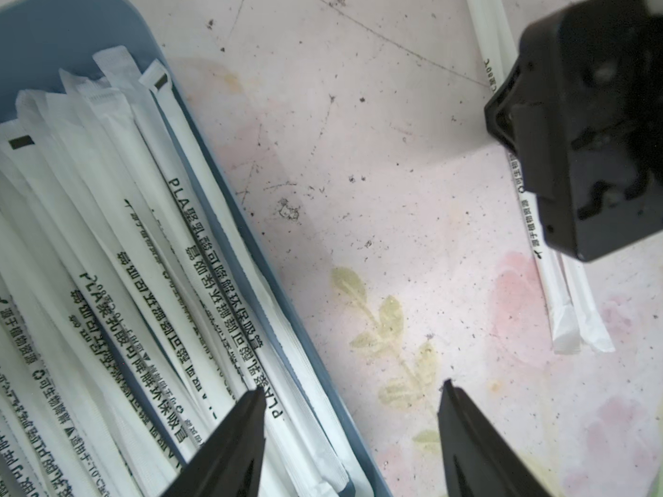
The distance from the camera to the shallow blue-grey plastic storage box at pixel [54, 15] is 133 millimeters.
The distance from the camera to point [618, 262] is 179 millimeters.
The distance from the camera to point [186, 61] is 168 millimeters.
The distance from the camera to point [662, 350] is 182 millimeters.
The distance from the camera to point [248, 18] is 167 millimeters.
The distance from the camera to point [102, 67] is 158 millimeters.
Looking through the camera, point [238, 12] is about 167 millimeters away.
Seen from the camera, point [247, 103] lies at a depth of 169 millimeters.
